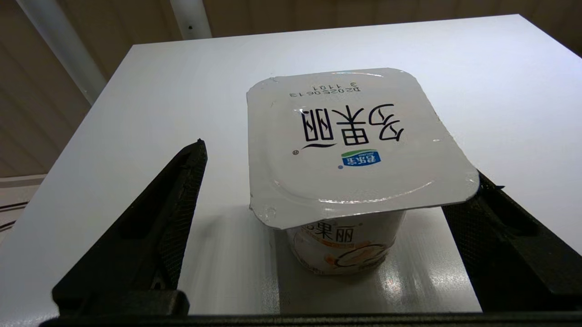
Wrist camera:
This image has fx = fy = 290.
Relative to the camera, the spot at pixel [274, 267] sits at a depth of 12.6 cm.
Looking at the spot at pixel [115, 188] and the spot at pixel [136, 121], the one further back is the spot at pixel [136, 121].
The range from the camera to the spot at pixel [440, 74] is 21.6 cm.
